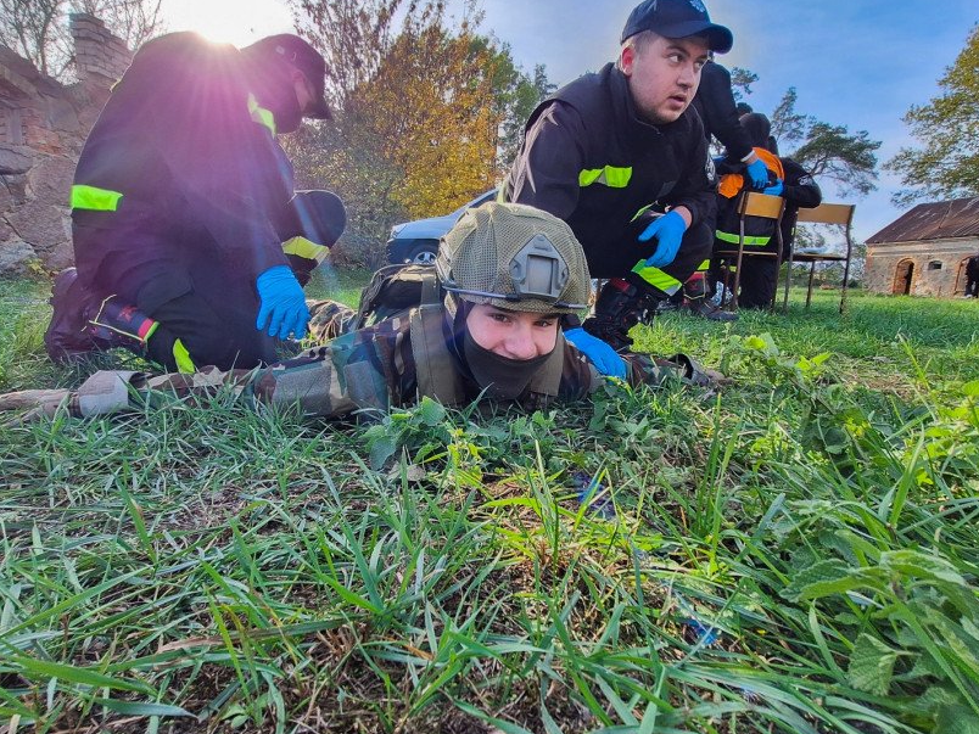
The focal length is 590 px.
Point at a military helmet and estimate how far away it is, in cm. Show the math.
Location: (514, 259)
Opposite edges: (440, 244), (589, 278)
Span in the image = sqrt((589 - 440)**2 + (278 - 244)**2) = 153 px
Physical span ~ 23.6 cm
Distance from the camera = focal length * physical span / span in the image = 590 * 23.6 / 153 = 91.0 cm
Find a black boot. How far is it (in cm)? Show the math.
Location: (70, 320)
Opposite edges: (68, 268), (71, 363)
Span in the image = sqrt((71 - 68)**2 + (363 - 268)**2) = 95 px
Physical span ~ 21.8 cm
Distance from the camera = focal length * physical span / span in the image = 590 * 21.8 / 95 = 135.4 cm
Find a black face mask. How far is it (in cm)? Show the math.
Location: (493, 364)
Opposite edges: (453, 337), (529, 384)
Span in the image = sqrt((529 - 453)**2 + (384 - 337)**2) = 89 px
Physical span ~ 14.3 cm
Distance from the camera = focal length * physical span / span in the image = 590 * 14.3 / 89 = 94.8 cm
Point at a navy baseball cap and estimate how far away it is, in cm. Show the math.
Location: (677, 20)
Opposite edges: (631, 11), (733, 35)
Span in the image = sqrt((733 - 631)**2 + (35 - 11)**2) = 105 px
Physical span ~ 24.6 cm
Distance from the camera = focal length * physical span / span in the image = 590 * 24.6 / 105 = 138.2 cm
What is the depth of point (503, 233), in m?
0.925
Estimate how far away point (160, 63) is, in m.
1.524
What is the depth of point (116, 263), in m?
1.393
